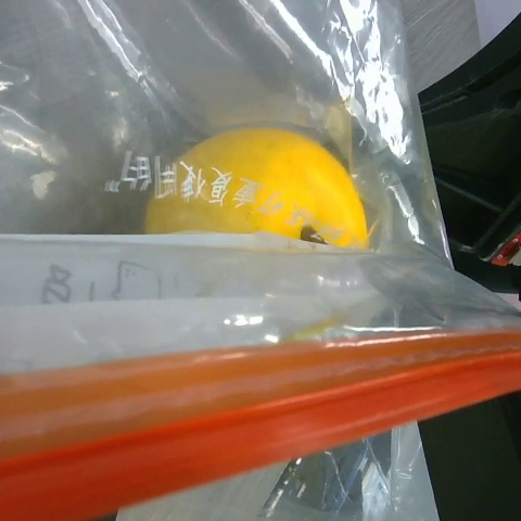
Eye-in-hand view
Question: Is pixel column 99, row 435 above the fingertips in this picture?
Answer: No.

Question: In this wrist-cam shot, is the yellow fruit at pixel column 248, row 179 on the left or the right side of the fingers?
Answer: I'm going with left.

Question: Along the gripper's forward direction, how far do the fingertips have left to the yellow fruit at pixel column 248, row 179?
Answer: 2.8 centimeters from the fingertips.

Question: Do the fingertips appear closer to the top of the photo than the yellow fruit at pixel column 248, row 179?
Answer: No.

